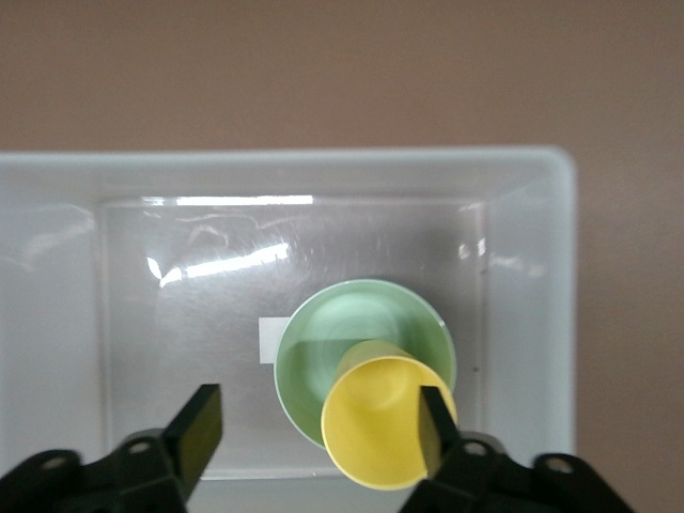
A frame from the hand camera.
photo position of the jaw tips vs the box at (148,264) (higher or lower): Lower
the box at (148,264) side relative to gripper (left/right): Left
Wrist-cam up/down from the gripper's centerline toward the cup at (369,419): Down
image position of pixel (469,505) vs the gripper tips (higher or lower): Lower
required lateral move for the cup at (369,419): Right
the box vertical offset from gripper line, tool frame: 5cm up
